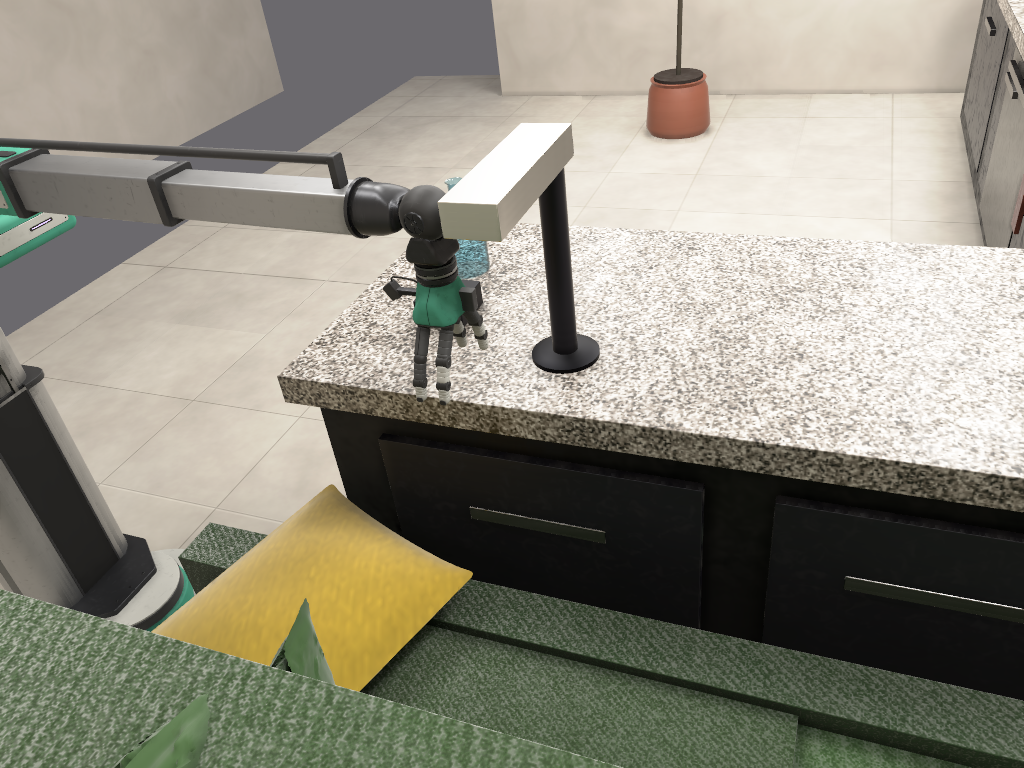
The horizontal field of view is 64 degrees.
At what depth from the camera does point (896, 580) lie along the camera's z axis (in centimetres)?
125.7

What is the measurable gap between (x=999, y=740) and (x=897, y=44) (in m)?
5.136

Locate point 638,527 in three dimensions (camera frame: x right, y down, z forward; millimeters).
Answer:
(215, 244, 1390)

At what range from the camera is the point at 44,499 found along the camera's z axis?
203.1 cm

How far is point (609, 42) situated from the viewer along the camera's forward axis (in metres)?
5.775

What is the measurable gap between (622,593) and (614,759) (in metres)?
0.365

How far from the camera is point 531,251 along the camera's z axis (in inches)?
70.91

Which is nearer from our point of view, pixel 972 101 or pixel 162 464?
pixel 162 464

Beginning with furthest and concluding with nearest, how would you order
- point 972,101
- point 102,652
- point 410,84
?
1. point 410,84
2. point 972,101
3. point 102,652

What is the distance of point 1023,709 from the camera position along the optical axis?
45.24 inches

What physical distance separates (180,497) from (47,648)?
1.942 metres

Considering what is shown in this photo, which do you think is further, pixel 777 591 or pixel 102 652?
pixel 777 591

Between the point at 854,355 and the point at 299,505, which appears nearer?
the point at 854,355

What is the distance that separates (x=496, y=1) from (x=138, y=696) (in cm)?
594.1

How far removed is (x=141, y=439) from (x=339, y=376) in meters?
1.895

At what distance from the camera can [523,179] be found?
1043 mm

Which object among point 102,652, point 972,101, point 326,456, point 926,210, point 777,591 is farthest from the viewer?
point 972,101

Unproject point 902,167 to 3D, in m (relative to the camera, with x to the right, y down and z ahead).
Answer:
(2.062, -1.143, 4.316)

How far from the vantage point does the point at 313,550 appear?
1406mm

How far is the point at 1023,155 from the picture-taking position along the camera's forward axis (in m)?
2.840

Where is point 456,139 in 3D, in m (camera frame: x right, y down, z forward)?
(-0.376, -1.654, 5.529)

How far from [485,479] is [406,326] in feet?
1.142

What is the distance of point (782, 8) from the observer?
17.296ft
